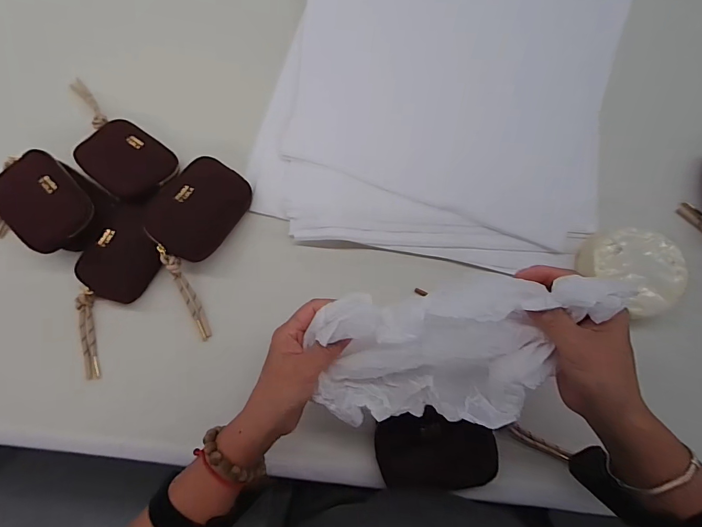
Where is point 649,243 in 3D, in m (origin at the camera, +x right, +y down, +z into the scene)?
(0.314, -0.021, 0.414)

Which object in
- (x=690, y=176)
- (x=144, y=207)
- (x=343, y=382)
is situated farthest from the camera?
(x=690, y=176)

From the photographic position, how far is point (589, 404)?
29.6 centimetres

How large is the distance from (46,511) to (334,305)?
160.2cm

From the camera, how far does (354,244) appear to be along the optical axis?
443 mm

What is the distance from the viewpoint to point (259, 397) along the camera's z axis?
32.0cm

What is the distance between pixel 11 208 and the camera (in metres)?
0.410

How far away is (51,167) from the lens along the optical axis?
1.384 ft

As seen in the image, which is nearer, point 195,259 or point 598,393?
point 598,393

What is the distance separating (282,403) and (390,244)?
213 mm

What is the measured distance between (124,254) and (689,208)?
65.1 cm

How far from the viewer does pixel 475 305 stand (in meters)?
0.293

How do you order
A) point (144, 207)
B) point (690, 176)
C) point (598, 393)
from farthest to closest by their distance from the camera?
point (690, 176) > point (144, 207) > point (598, 393)

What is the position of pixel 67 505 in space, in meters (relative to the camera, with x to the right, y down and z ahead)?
(-0.981, 0.837, 1.288)

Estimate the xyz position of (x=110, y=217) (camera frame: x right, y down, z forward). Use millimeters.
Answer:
(-275, -53, 426)

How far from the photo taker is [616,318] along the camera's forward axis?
0.937 feet

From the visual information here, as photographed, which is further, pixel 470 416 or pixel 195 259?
pixel 195 259

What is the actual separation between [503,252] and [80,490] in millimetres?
1628

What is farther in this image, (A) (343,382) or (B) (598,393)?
(A) (343,382)

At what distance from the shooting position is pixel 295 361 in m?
0.319

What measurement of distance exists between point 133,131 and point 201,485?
1.325 ft

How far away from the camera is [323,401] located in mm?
330

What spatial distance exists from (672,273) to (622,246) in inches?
2.14
